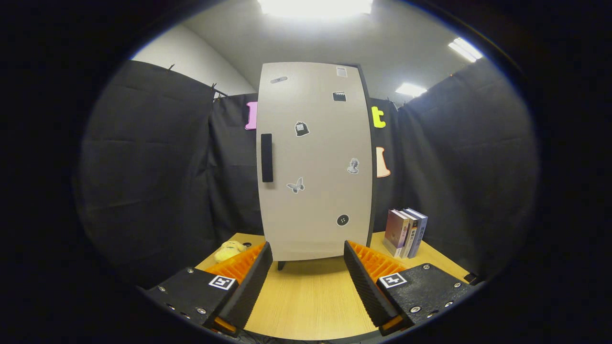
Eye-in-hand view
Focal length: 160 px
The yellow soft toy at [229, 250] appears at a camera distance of 0.519 meters.
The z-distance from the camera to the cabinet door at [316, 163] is 0.402 meters.
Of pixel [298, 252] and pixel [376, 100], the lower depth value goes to pixel [298, 252].
